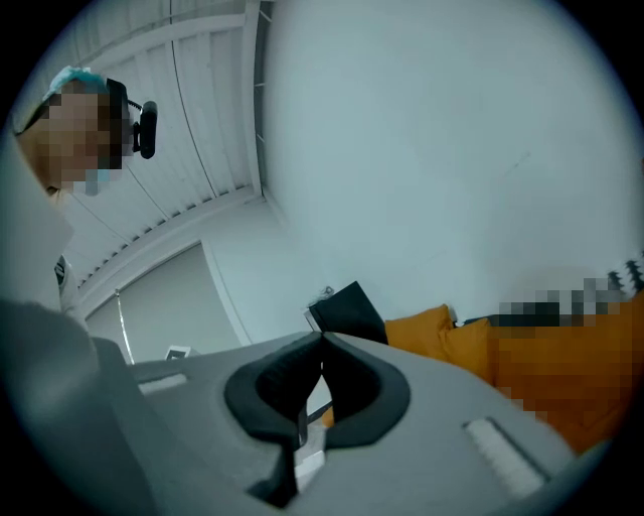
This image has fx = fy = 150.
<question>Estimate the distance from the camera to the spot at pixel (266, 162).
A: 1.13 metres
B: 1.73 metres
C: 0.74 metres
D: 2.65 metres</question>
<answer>B</answer>
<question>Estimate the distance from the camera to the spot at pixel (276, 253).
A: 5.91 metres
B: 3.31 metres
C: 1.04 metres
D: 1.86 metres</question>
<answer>D</answer>
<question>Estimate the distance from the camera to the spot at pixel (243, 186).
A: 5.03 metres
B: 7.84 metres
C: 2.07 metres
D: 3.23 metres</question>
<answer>C</answer>
